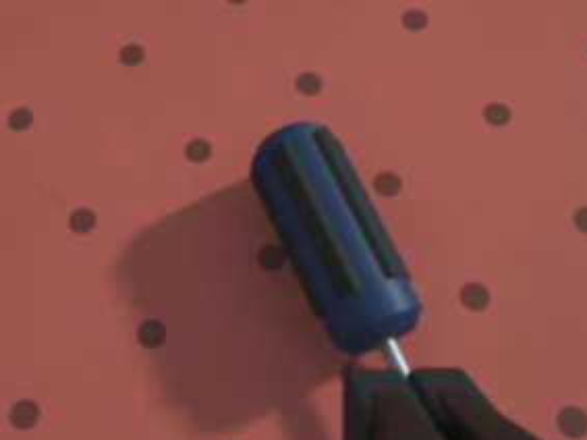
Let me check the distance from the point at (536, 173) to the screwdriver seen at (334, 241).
60 mm.

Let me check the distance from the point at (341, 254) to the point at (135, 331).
52 mm.

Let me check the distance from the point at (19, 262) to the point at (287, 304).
65 mm.

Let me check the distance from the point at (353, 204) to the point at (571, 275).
56 mm.

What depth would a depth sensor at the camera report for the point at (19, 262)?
177 mm.

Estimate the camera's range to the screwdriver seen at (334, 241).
157 mm.

